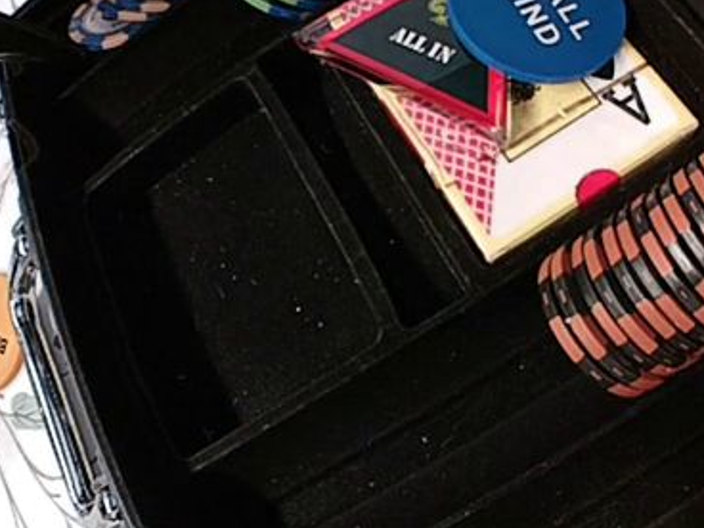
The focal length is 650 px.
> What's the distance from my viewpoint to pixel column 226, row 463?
0.170 metres.
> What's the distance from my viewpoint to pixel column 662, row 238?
0.128 metres.
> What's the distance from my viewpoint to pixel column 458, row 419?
0.167 metres.
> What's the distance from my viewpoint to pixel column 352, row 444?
0.173 metres.
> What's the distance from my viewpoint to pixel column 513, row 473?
0.152 metres.
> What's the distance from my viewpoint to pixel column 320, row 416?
0.167 metres.
